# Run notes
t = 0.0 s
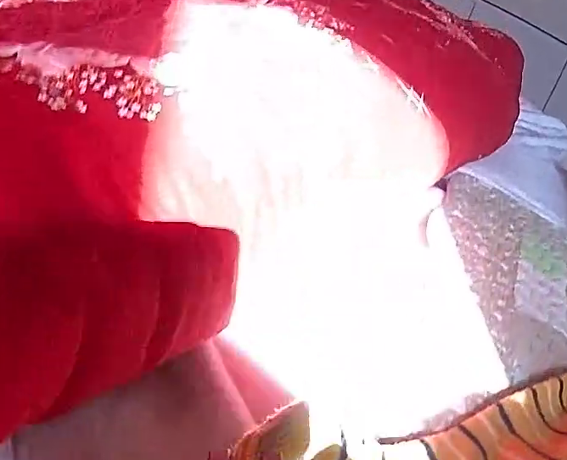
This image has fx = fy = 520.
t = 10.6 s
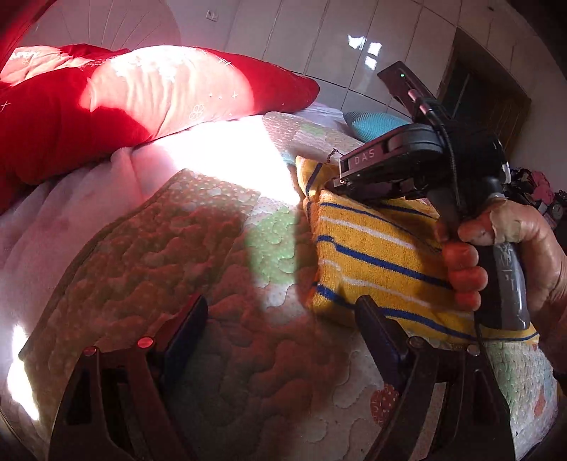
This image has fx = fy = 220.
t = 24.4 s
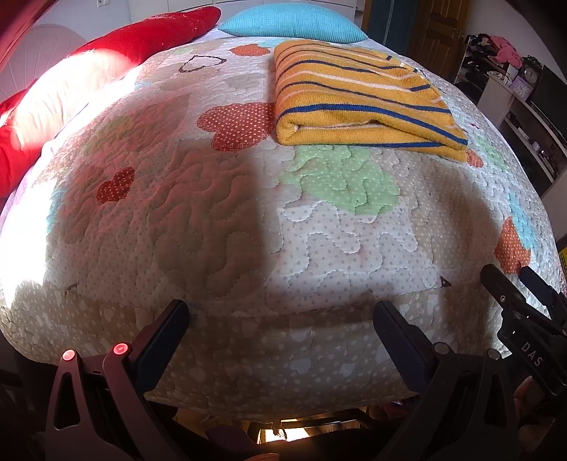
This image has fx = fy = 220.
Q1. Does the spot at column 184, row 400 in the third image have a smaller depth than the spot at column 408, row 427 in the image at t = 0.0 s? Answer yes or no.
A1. yes

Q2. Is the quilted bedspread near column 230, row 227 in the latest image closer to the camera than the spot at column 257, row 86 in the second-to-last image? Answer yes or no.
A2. yes

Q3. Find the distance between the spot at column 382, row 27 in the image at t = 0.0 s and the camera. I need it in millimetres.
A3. 386 mm

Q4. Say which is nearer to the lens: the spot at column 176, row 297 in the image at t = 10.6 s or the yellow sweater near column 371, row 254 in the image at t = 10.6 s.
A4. the spot at column 176, row 297 in the image at t = 10.6 s

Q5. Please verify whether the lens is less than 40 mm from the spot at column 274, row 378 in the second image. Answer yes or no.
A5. no

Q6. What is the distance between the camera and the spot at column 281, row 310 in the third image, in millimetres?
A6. 111 mm

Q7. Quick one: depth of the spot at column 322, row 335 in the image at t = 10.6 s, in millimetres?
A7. 120 mm

